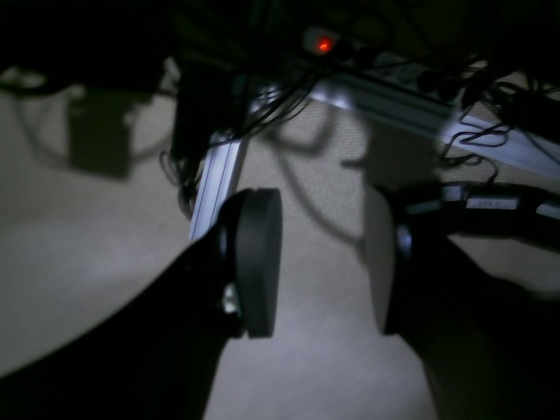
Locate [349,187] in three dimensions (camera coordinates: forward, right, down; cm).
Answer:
(72.0, 15.0, -4.7)

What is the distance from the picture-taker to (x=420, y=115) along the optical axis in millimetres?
611

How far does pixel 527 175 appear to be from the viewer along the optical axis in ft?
1.93

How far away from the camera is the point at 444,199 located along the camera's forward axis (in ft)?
2.02

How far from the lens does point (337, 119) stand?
26.74 inches

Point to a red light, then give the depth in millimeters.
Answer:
(325,44), 632 millimeters

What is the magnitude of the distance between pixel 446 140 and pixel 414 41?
19.0 centimetres

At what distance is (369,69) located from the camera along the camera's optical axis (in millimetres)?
620

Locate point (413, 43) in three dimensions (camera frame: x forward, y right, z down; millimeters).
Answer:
(600, 243, -302)

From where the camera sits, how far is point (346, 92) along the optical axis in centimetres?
63.7

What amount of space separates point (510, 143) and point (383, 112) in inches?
9.08

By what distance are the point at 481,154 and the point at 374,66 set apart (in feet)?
0.83

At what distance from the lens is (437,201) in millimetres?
620

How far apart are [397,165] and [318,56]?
0.26 m

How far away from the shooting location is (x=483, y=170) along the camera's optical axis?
24.97 inches
